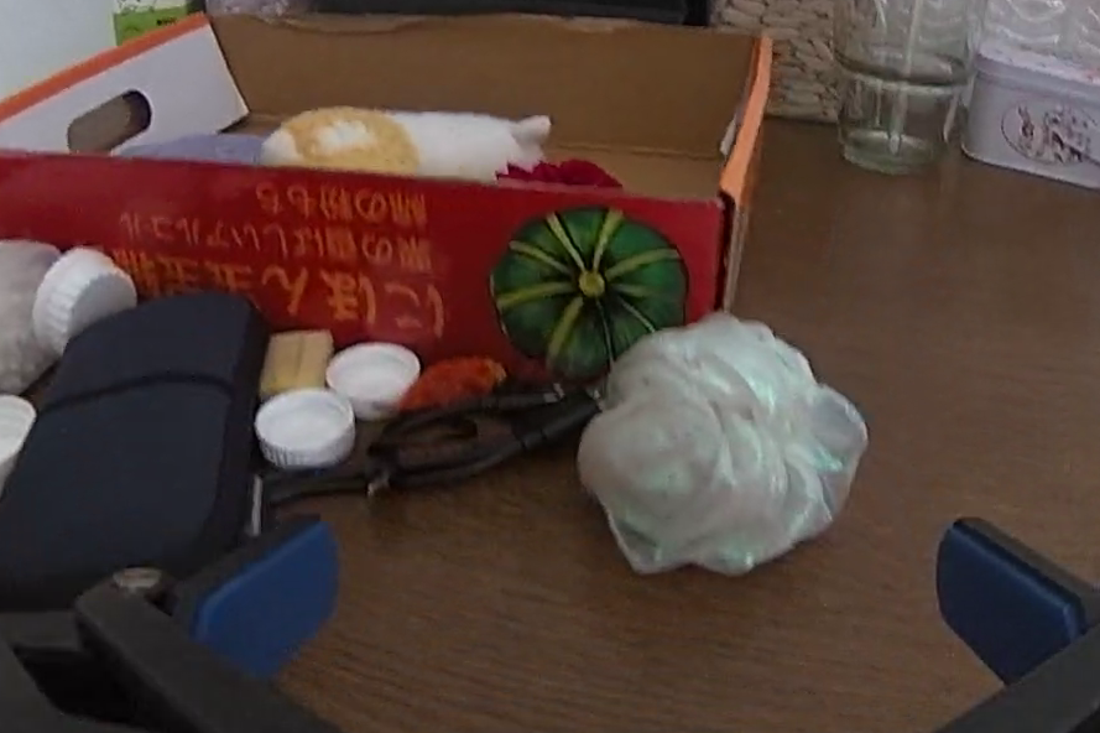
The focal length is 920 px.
1. Where the white cap seen at 303,426 is the reference, is the translucent plastic bag seen at 715,453 right or left of it in the photo?
a) right b) left
a
2. Is the width of the translucent plastic bag seen at 715,453 too great for fingers that open to 10 cm?
a) Yes b) No
b
